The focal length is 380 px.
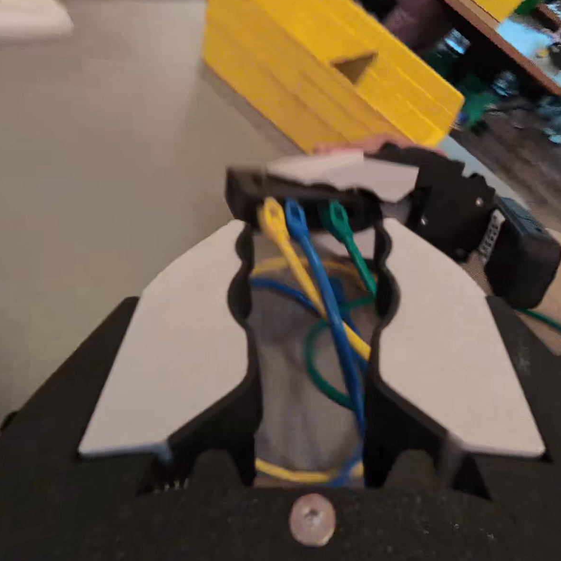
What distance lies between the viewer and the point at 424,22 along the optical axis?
5.803ft

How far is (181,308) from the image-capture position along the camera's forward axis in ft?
0.301

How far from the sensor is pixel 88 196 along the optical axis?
0.306 m

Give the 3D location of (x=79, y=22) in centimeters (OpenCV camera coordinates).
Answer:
(-20.6, -27.5, 40.7)

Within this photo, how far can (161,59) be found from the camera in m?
0.429

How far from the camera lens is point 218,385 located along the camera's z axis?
2.91 inches

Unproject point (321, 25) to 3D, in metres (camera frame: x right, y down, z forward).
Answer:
(0.063, -0.373, 0.523)

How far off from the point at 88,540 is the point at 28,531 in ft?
0.037

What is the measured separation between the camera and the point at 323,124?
402 millimetres

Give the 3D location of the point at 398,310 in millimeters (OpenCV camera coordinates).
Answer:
(28, 6, 86)

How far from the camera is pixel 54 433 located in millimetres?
69

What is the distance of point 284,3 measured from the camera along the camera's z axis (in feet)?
1.644

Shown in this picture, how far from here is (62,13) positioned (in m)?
0.395
